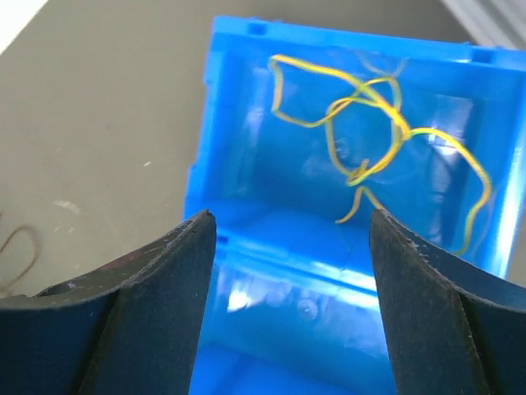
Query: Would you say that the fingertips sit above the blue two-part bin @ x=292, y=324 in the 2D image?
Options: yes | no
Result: yes
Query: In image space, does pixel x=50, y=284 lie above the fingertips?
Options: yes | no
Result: no
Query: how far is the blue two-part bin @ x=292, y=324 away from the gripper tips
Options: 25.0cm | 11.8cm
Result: 25.0cm
